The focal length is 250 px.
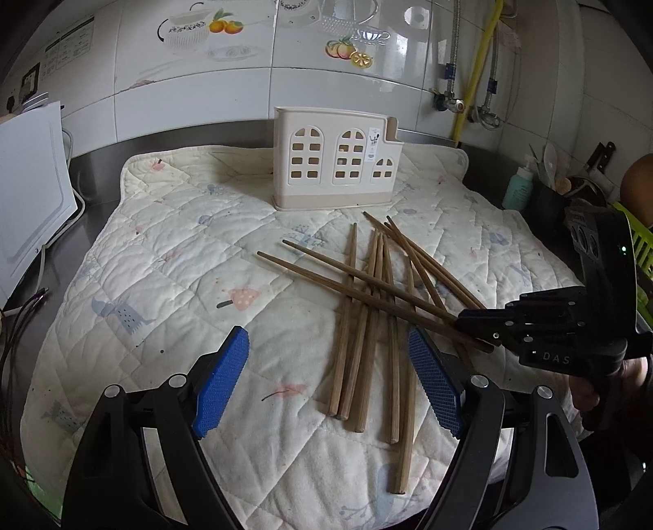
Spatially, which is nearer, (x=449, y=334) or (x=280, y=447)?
(x=280, y=447)

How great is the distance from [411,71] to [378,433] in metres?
0.61

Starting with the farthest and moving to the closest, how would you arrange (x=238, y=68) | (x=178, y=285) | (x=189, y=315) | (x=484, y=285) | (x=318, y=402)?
(x=238, y=68) → (x=484, y=285) → (x=178, y=285) → (x=189, y=315) → (x=318, y=402)

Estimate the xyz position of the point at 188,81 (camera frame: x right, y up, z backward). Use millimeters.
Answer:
(-260, 338, -318)

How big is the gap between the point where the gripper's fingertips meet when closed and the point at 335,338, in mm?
59

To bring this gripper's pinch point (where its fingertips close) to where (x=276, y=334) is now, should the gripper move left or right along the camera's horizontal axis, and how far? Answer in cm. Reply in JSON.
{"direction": "left", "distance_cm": 4.0}

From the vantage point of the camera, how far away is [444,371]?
0.07m

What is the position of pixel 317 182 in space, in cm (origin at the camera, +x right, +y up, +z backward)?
(-1.6, 11.2, -33.4)

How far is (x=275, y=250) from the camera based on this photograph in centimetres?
26.6

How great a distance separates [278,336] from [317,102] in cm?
44.3

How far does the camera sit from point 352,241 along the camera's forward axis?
0.29 meters

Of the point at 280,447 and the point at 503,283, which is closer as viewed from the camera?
the point at 280,447

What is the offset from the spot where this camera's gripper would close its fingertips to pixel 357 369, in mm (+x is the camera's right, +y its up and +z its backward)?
(20, -38, -32)

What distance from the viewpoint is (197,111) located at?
1.192 feet

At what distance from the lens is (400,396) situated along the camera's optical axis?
0.487 ft

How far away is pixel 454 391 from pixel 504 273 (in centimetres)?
28.6

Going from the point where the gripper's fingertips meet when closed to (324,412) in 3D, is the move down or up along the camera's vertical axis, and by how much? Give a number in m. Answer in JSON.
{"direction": "down", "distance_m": 0.058}

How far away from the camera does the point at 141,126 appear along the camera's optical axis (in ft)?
1.10

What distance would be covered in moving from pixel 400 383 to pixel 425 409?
1.06 inches

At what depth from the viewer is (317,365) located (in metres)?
0.17

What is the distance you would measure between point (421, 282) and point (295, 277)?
12.7cm

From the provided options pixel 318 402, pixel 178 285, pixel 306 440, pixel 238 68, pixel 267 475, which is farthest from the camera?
pixel 238 68

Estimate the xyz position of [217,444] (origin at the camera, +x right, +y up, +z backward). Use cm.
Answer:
(-6.6, -10.7, -10.9)

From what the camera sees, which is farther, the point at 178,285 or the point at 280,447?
the point at 178,285

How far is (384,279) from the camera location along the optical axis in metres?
0.25

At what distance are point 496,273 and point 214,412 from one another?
32.8 cm

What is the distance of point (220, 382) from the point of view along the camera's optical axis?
0.08 metres
